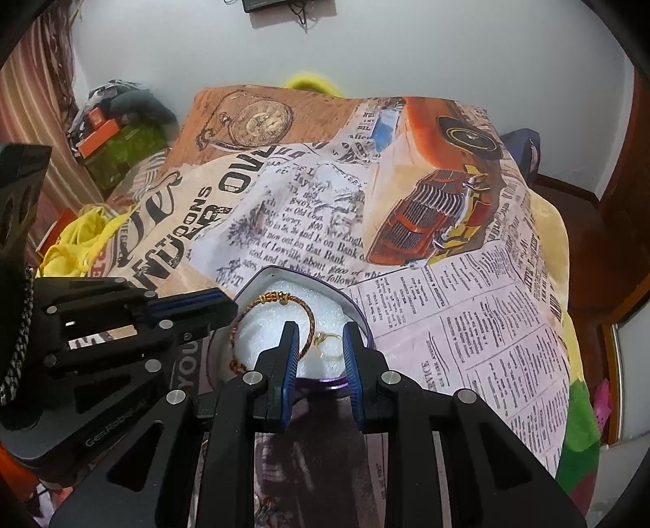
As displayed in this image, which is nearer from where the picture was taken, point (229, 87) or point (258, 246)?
point (258, 246)

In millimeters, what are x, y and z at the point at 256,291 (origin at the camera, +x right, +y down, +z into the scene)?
(-43, 16, 174)

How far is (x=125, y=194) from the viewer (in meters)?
0.778

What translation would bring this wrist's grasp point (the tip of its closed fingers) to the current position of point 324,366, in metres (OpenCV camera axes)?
(0.003, 0.017, 0.002)

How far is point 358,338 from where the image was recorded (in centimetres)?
10.4

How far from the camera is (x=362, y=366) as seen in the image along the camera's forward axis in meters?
0.086

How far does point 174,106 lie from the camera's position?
1.135m

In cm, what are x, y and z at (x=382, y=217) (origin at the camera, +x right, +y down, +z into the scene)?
(5.9, -4.7, 21.9)

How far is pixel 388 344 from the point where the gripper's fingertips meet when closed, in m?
0.054

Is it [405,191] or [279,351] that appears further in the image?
[405,191]

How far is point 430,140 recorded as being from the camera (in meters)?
0.389

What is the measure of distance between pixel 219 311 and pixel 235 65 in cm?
140.0

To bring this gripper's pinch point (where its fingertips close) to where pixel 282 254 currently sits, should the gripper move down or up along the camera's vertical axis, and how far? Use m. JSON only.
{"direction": "up", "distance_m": 0.048}

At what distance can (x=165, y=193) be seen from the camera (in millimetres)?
279

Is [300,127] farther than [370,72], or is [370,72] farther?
[370,72]

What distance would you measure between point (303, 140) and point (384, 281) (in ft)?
1.077

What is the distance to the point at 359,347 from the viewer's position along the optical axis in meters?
0.098

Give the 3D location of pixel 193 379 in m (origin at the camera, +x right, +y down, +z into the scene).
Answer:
(-0.093, 0.082, 0.158)

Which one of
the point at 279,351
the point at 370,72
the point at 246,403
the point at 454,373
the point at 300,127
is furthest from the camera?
the point at 370,72

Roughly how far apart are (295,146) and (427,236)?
0.197m

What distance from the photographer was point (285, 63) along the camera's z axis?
0.922m

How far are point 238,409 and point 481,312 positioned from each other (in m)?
0.166

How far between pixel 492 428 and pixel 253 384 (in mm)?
77

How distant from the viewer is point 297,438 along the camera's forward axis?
123 millimetres

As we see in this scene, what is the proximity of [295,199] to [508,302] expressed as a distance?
8.37 inches

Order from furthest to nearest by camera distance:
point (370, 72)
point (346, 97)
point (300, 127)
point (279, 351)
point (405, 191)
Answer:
point (346, 97), point (370, 72), point (300, 127), point (405, 191), point (279, 351)

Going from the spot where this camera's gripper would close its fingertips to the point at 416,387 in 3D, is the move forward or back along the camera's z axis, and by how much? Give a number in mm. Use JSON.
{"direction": "back", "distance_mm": 58}
